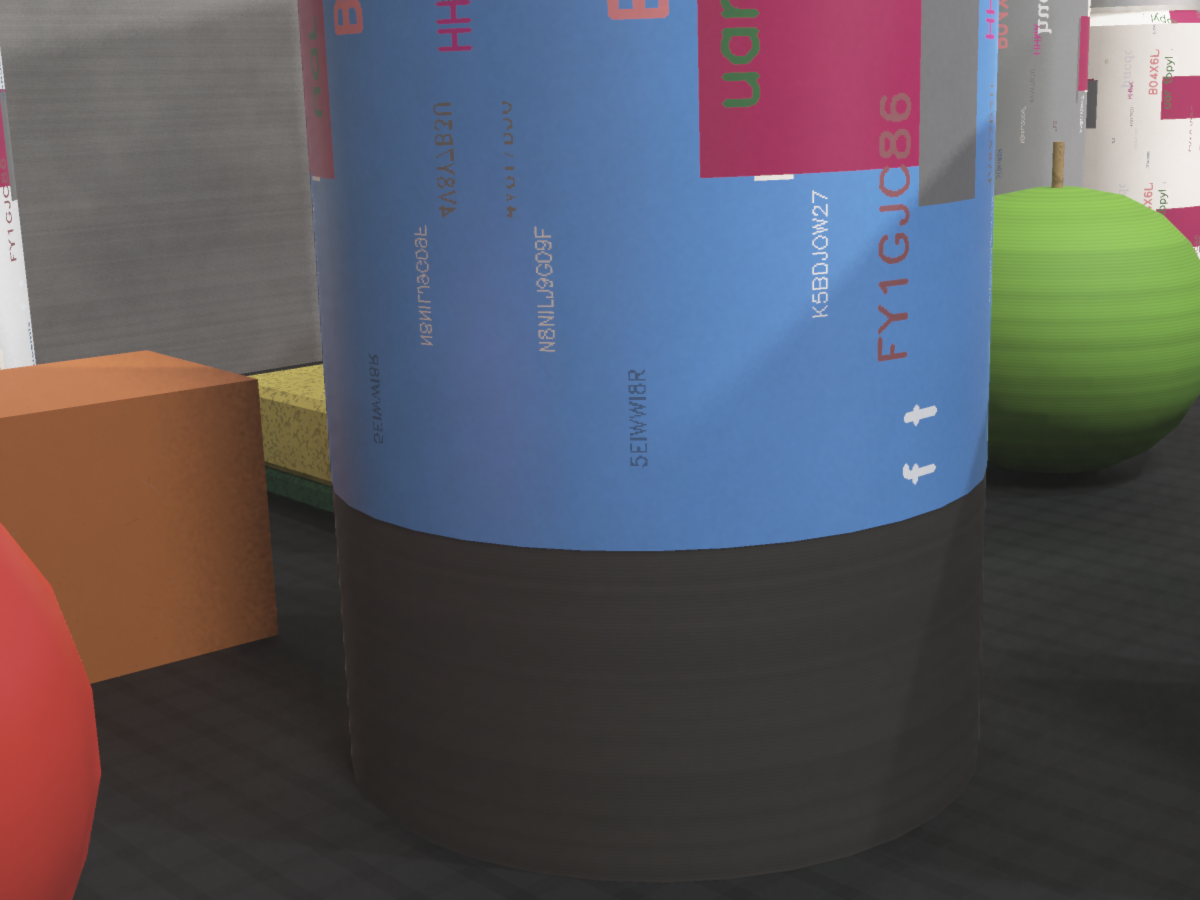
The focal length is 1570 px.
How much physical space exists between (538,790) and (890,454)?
5.6 cm

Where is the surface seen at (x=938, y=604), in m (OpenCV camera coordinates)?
(0.041, 0.019, 0.190)

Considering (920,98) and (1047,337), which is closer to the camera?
(920,98)

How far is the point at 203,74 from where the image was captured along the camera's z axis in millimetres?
621

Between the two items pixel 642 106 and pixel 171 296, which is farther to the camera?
pixel 171 296

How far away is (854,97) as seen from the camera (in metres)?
0.167

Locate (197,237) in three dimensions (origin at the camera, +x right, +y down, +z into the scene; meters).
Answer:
(-0.161, -0.085, 0.629)

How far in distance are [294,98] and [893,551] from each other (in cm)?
52.0

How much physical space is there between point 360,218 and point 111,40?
45.9 cm

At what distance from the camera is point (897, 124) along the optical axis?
0.560 ft

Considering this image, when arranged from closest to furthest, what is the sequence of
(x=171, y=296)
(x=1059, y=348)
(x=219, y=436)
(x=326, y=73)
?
(x=326, y=73)
(x=219, y=436)
(x=1059, y=348)
(x=171, y=296)

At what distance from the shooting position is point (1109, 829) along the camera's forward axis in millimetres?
191

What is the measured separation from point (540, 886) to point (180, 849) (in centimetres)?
4.6

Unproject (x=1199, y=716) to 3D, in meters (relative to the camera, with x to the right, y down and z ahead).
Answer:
(0.085, 0.038, 0.224)

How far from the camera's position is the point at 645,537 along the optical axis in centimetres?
17.2

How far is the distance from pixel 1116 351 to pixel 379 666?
7.69 inches

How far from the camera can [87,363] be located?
28.1 centimetres

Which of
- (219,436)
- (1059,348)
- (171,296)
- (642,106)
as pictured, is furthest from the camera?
(171,296)

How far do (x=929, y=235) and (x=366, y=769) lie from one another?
9.8 cm

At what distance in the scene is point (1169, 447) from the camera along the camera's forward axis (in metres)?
0.385

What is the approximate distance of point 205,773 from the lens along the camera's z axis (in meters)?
0.215

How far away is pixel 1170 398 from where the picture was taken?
33.7 cm

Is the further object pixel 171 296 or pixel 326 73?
pixel 171 296
